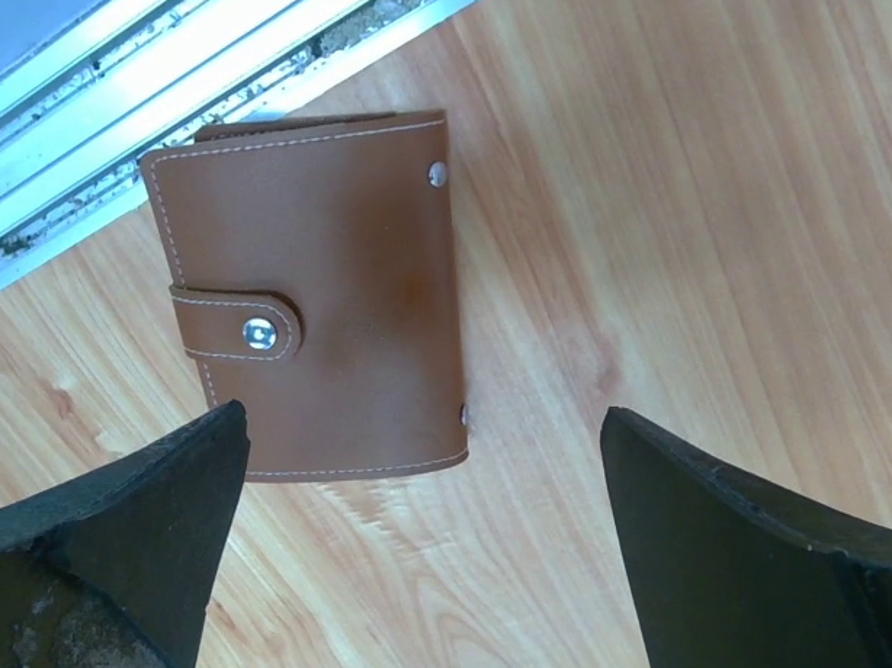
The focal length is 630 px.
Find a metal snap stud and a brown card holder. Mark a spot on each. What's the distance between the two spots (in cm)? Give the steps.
Metal snap stud: pixel (260, 330), depth ≈ 17.8 cm
Brown card holder: pixel (302, 204), depth ≈ 16.7 cm
Difference in the image plane ≈ 3.6 cm
Depth difference = 17.8 − 16.7 = 1.1 cm
Total distance = √(difference in the image plane² + depth difference²) = √(3.6² + 1.1²) = 3.8 cm
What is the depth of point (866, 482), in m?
0.202
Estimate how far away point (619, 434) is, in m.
0.138
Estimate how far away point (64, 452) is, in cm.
22.5
